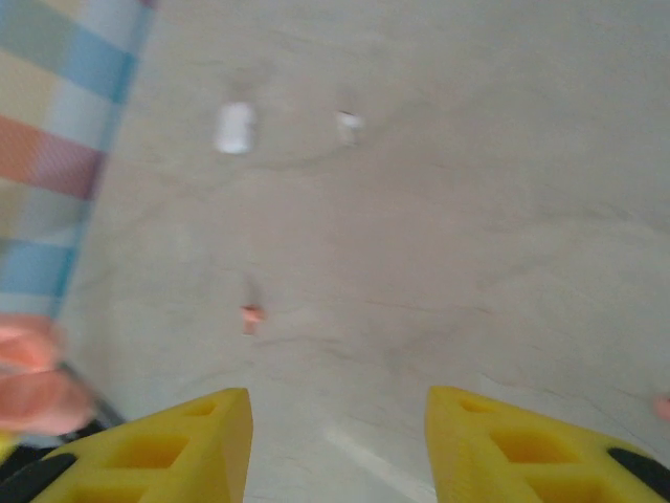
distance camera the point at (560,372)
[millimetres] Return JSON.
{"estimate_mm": 274}
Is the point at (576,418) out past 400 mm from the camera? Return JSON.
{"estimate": false}
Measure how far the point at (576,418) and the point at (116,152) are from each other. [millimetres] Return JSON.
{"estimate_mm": 674}
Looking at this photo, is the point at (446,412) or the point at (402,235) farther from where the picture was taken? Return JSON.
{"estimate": "point at (402,235)"}
